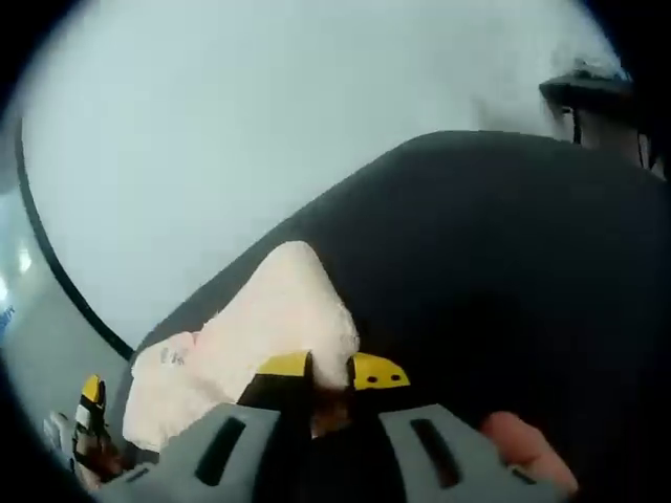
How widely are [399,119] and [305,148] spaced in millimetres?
213

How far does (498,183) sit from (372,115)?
32.0 centimetres

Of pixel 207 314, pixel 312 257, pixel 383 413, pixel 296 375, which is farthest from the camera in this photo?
pixel 207 314

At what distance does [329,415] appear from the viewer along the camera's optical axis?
0.08 m

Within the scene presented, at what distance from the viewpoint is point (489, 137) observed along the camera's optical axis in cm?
24.3

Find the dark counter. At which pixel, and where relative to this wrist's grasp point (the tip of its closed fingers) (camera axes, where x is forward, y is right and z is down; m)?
[492, 253], offset (-0.005, 0.096, -0.053)

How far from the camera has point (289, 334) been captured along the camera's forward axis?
0.392 feet

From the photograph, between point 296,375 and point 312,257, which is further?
point 312,257

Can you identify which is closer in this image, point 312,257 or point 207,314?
point 312,257

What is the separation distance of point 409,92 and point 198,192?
19.83 inches

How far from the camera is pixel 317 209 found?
391mm

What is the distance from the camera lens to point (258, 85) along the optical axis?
0.32m

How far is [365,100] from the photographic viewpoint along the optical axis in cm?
37.3

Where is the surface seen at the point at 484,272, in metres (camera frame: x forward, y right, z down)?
(0.117, 0.095, 0.015)

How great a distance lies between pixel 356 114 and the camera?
1.268 ft

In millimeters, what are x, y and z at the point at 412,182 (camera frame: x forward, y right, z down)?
(265, 101, -87)

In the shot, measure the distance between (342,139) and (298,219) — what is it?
7.30 inches

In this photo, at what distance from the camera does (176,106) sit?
29.8 centimetres
